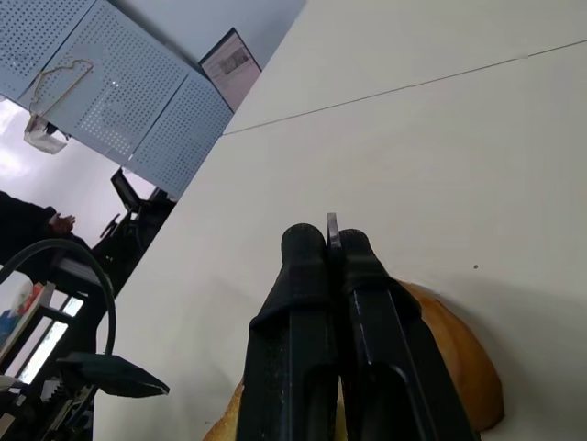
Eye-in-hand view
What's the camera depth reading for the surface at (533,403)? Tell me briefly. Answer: Close to 112 mm.
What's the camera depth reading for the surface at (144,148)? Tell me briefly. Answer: Close to 1356 mm.
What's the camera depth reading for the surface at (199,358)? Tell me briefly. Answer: Close to 287 mm.
